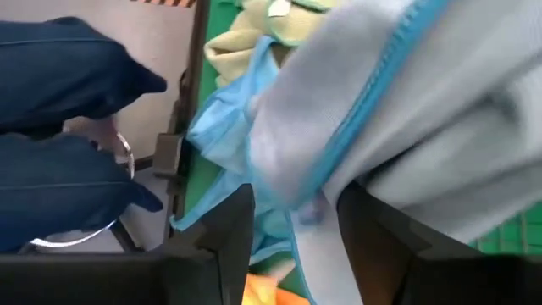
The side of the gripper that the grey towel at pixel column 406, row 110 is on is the right.
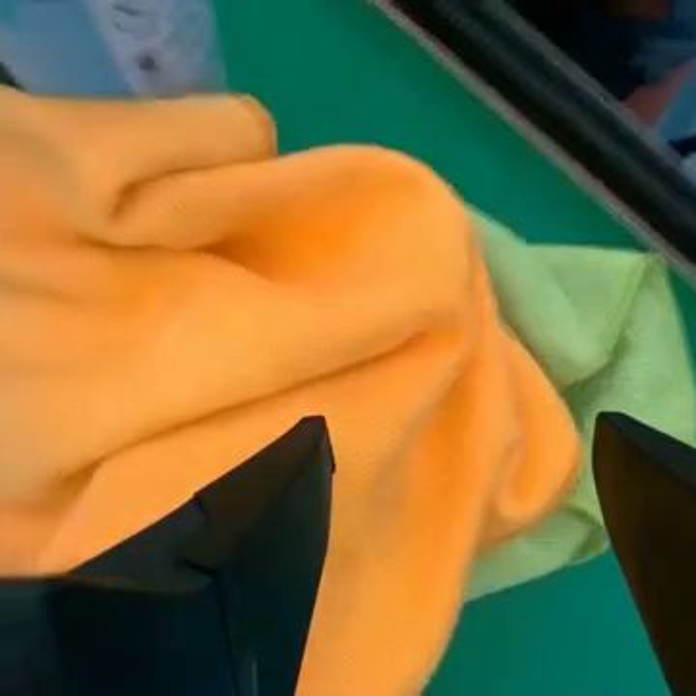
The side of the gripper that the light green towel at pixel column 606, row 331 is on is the right.
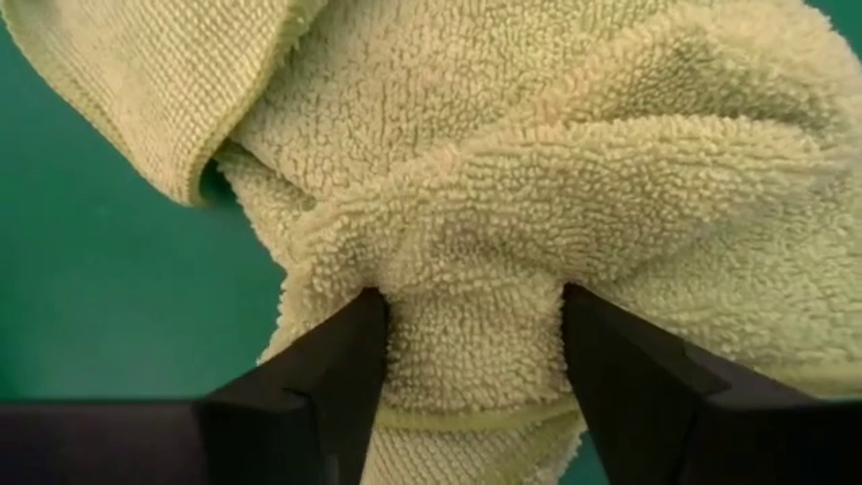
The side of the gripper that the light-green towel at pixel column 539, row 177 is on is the right.
